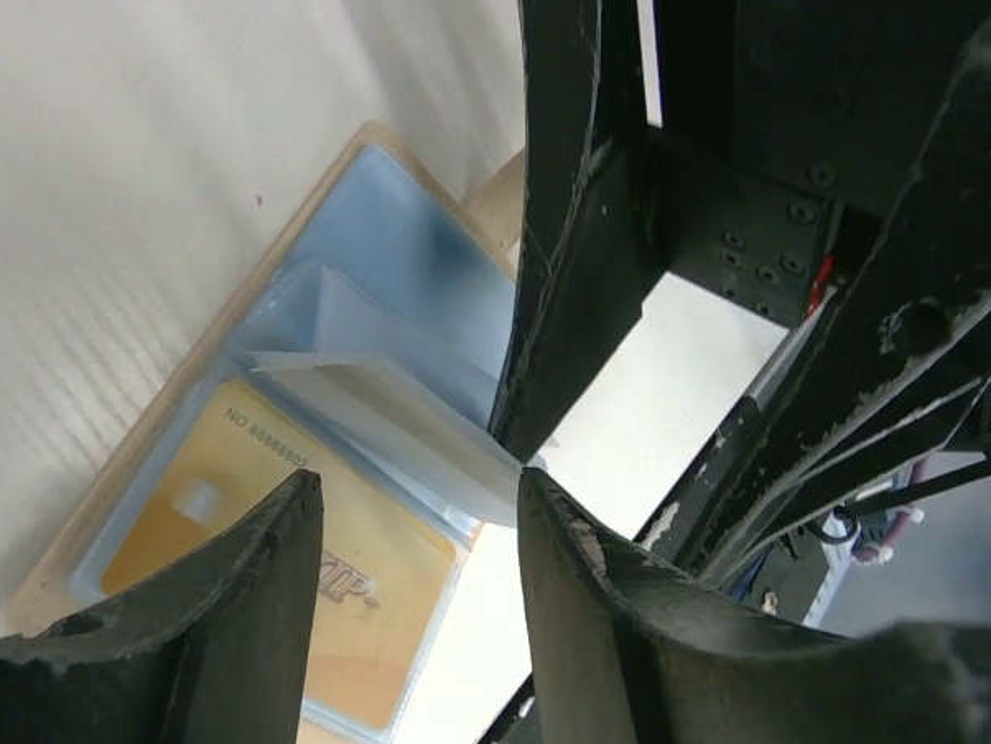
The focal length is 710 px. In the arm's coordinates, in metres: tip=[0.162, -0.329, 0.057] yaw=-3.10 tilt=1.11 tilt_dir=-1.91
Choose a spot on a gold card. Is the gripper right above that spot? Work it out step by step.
Gold card: at (389, 558)
Where the gripper would land: (309, 482)
Offset right in the picture ~ 0.020 m
Offset up in the picture ~ -0.020 m
Picture right, in the arm's axes = (cos(yaw), sin(yaw)) = (cos(-3.10), sin(-3.10)) = (-0.999, -0.042)
Picture up, in the arm's axes = (-sin(yaw), cos(yaw)) = (0.042, -0.999)
Move = offset right * picture right + offset up * picture up = 0.020 * (-0.999, -0.042) + (-0.020) * (0.042, -0.999) = (-0.021, 0.019) m
Goal = tip + move = (0.162, -0.329) + (-0.021, 0.019) = (0.141, -0.310) m
Length of the move = sqrt((-0.021)**2 + 0.019**2) = 0.028 m
Lined up (within 0.02 m)? 0.028 >= 0.02, so no
